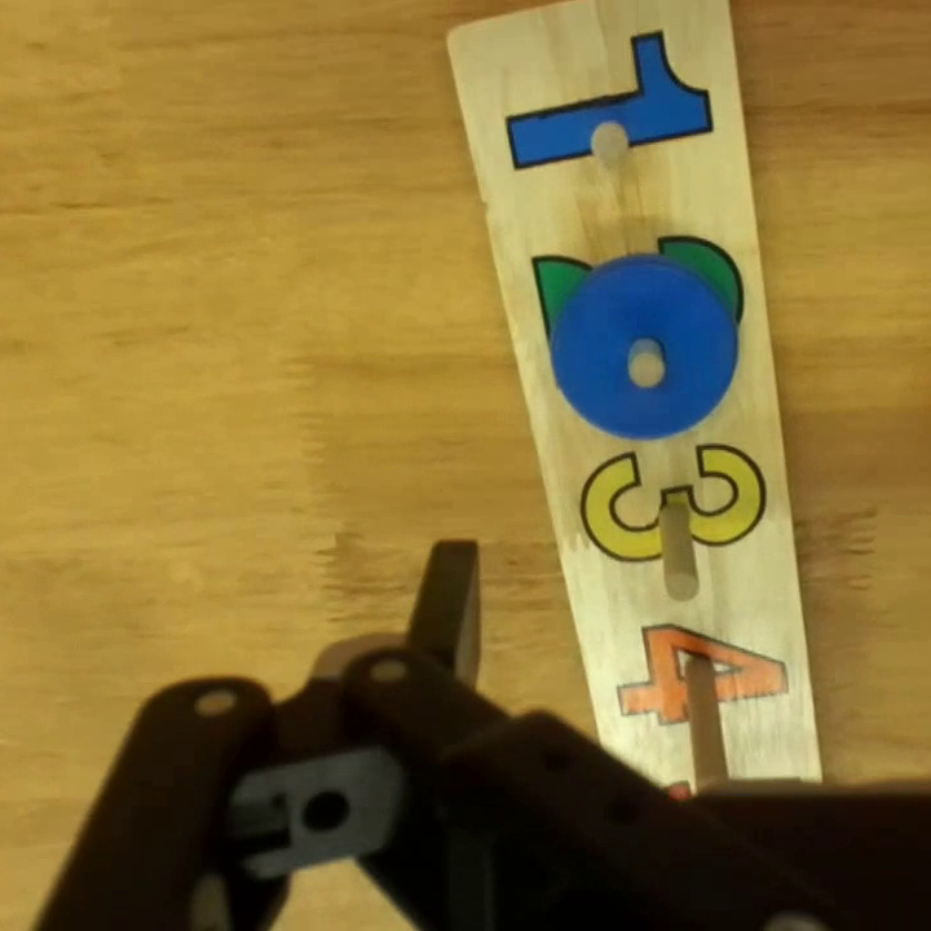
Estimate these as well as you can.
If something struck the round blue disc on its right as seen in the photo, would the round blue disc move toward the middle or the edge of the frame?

the middle

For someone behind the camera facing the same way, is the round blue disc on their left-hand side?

no

